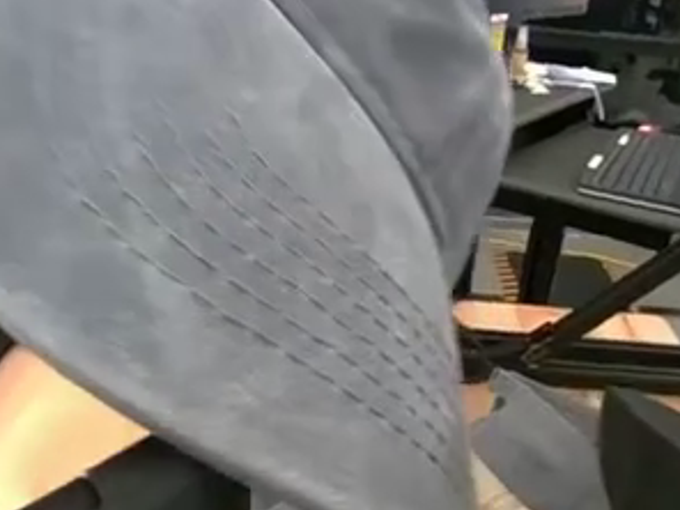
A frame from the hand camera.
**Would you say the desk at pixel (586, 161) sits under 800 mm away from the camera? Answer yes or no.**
no

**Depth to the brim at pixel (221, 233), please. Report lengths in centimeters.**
8.5 cm

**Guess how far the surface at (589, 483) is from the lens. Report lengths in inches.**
18.8 in

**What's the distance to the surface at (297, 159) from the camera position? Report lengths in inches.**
3.6 in

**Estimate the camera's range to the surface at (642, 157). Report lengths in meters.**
1.240 m

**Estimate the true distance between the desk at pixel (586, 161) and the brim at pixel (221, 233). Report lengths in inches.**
48.5 in

